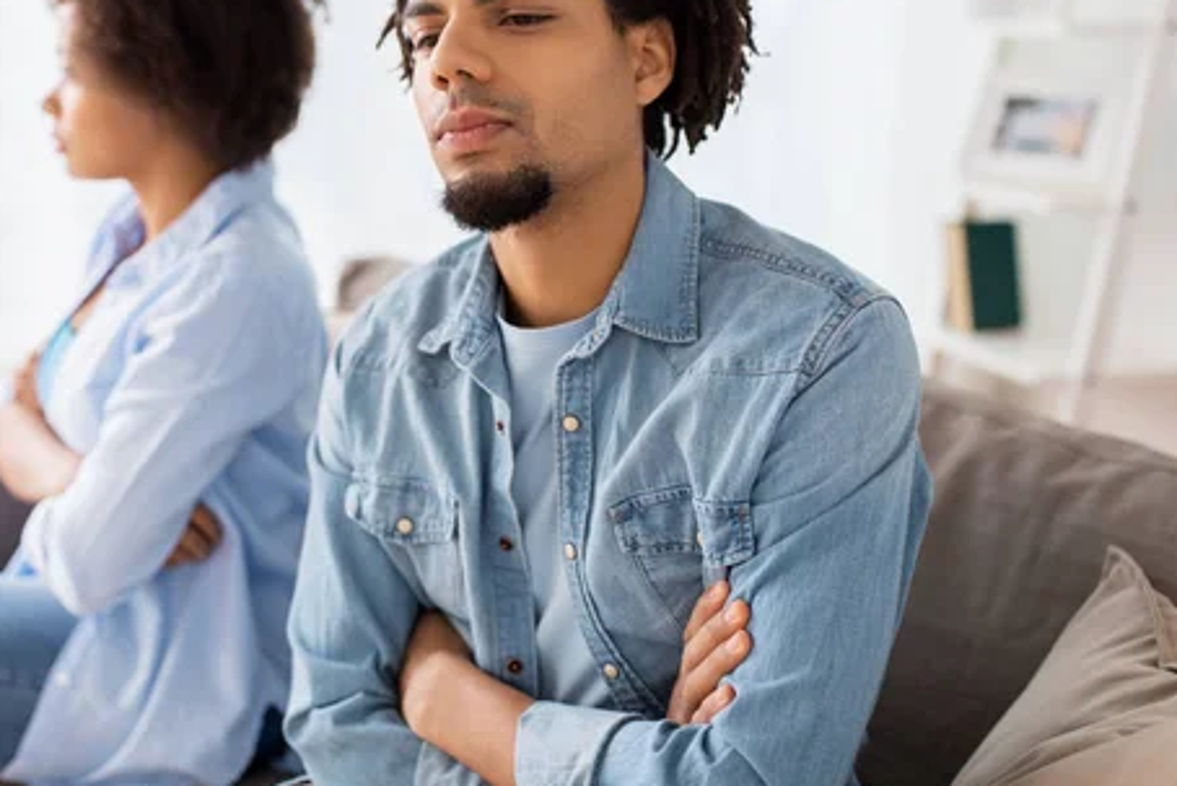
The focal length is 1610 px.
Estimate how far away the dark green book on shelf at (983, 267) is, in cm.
329.7
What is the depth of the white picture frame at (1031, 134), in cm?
317.4
